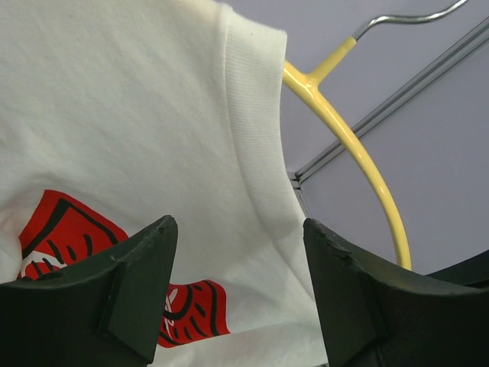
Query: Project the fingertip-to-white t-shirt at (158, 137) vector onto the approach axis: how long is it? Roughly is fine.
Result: 0.03 m
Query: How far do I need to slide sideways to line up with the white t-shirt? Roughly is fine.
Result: left 0.04 m
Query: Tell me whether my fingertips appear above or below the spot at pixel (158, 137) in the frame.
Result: below
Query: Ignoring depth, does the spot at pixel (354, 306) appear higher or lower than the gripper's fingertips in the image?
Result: lower
